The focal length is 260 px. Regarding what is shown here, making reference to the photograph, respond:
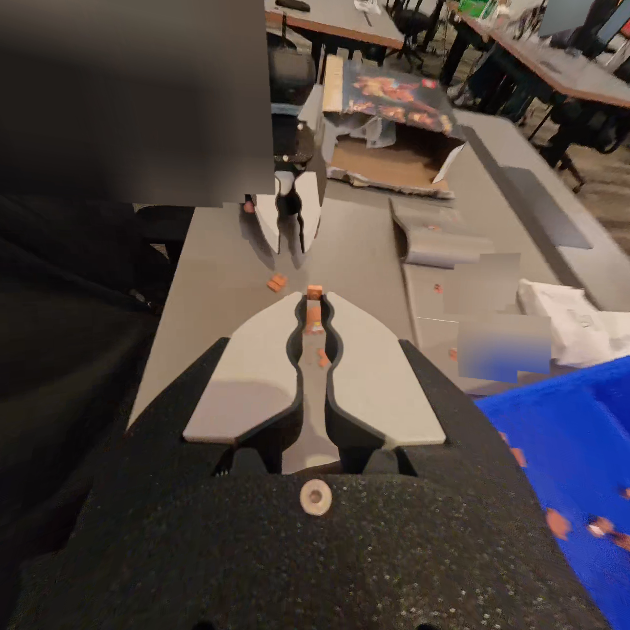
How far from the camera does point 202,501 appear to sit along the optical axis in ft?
0.159

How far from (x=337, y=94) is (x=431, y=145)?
9.49 inches

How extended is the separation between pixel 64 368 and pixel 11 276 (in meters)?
0.082

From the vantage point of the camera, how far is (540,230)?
1.598ft

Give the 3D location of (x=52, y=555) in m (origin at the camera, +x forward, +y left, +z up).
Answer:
(0.257, 0.254, -0.233)

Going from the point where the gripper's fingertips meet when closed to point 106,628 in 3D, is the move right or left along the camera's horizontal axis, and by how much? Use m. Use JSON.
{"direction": "left", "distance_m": 0.028}

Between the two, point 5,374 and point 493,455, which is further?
point 5,374

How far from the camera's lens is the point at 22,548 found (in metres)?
0.228

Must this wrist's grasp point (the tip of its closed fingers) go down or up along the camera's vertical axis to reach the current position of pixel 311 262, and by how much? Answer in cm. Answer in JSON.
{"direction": "up", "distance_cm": 6.2}

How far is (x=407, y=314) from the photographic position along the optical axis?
340 mm

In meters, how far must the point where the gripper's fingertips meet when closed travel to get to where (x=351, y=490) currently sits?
0.103

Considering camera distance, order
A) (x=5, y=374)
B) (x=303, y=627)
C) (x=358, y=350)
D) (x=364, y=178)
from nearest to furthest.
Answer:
(x=303, y=627) → (x=358, y=350) → (x=5, y=374) → (x=364, y=178)

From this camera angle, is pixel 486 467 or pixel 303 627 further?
pixel 486 467

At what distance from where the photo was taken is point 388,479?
5.2cm

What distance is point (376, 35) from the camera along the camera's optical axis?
1.389 meters

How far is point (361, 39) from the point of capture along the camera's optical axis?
1.402 m

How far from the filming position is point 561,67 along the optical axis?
1.892 m

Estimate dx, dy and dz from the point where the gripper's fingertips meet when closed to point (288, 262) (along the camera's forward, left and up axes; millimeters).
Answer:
(213, 35, 62)

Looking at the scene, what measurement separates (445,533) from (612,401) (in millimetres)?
411

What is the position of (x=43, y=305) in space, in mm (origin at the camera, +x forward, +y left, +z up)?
(221, 226, 8)

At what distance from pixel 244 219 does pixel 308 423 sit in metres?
0.293

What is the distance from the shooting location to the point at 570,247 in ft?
1.555

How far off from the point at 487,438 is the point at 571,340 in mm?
365

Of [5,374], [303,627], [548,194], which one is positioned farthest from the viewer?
[548,194]

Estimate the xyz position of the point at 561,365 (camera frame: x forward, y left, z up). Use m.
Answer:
(0.335, -0.312, -0.063)

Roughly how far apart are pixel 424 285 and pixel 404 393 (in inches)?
12.64

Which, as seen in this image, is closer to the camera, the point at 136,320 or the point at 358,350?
the point at 358,350
